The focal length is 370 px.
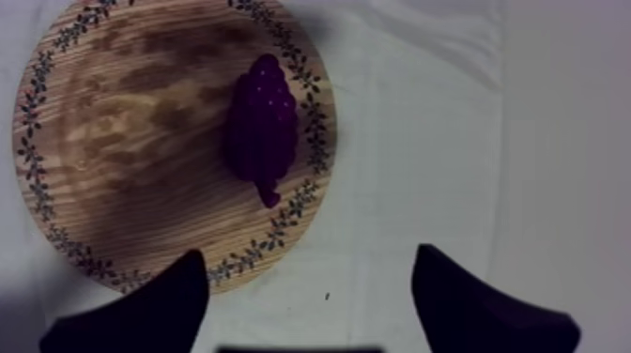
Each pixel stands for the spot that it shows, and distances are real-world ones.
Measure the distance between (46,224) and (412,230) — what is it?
37.7 cm

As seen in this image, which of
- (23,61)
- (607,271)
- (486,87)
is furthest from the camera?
(486,87)

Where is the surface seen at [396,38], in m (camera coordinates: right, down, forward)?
(0.075, -0.149, 0.364)

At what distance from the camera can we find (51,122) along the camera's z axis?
25.0 cm

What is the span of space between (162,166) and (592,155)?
464 mm

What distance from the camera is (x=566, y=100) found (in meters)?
0.37

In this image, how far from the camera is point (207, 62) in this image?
302 millimetres

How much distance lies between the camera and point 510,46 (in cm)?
42.5

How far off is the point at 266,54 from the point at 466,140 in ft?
0.83

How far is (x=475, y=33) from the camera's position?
15.84 inches

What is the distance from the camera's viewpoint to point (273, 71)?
29.7 centimetres

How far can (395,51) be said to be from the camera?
0.37 m

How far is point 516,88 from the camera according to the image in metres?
0.42

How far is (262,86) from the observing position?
28.9 centimetres

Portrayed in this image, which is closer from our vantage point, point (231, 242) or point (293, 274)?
point (231, 242)

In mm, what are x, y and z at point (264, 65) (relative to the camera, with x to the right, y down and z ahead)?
(-52, -96, 297)

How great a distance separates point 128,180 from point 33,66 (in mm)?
142

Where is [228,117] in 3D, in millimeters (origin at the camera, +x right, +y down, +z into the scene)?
(-84, -52, 304)

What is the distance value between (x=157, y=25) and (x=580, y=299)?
0.55 m

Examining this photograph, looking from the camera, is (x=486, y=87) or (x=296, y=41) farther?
(x=486, y=87)

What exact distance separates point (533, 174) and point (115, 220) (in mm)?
475

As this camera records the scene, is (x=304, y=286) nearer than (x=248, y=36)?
No

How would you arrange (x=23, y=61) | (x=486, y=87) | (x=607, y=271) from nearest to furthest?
(x=23, y=61)
(x=607, y=271)
(x=486, y=87)
